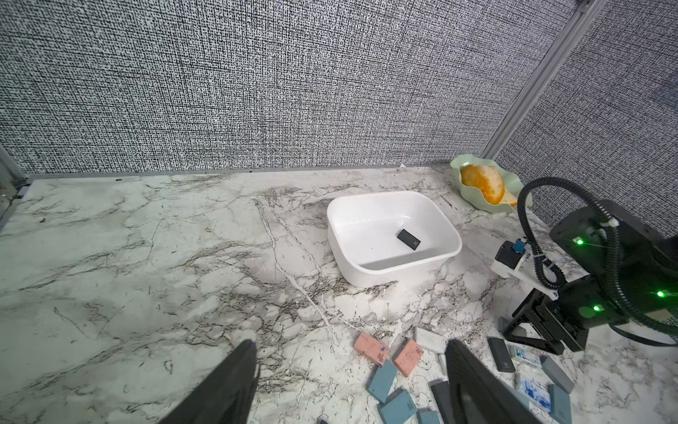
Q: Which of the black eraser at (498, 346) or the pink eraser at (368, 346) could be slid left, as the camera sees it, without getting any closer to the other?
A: the pink eraser
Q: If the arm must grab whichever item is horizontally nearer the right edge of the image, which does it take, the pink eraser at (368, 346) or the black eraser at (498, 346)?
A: the black eraser
